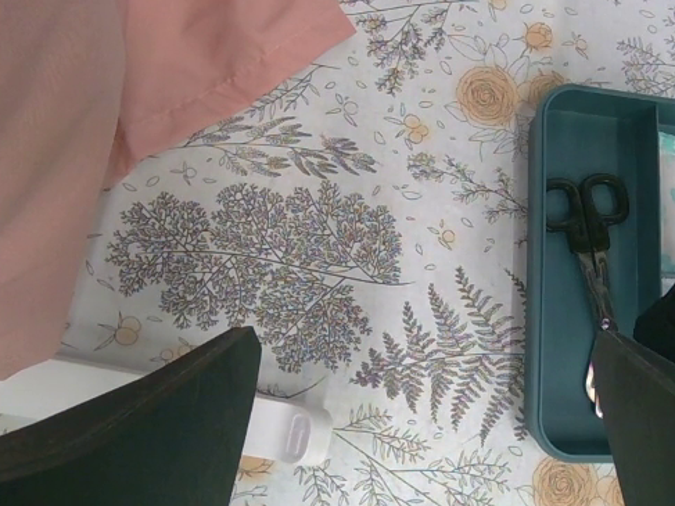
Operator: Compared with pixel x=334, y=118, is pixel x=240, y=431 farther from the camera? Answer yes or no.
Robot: No
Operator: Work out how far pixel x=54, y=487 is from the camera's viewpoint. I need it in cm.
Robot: About 7.6 cm
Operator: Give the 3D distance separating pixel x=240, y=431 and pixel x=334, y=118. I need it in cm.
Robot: About 24.5 cm
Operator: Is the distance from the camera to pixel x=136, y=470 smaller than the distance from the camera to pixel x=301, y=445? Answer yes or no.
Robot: Yes
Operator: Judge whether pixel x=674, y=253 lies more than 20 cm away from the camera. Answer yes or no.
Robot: Yes
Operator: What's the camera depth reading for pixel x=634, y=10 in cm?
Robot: About 37.6 cm
